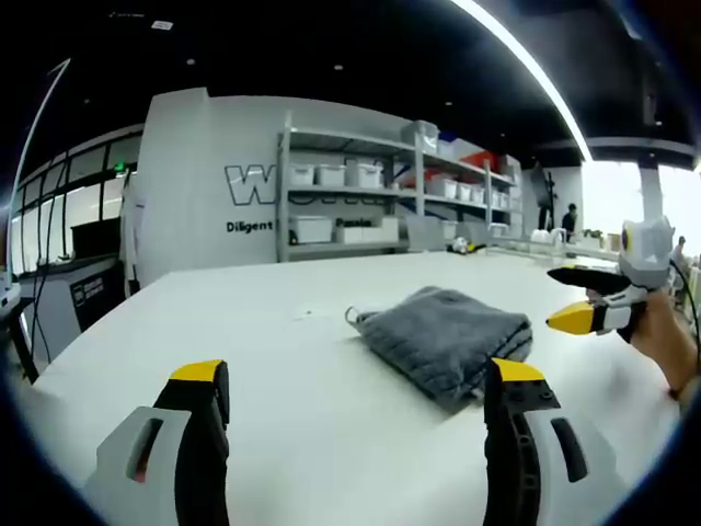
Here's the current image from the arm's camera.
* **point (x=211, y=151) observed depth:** 201.9 cm.
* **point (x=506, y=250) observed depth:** 115.6 cm.
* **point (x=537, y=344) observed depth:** 23.7 cm.
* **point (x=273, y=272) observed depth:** 77.4 cm.
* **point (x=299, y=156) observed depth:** 251.1 cm.
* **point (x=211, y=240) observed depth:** 218.6 cm.
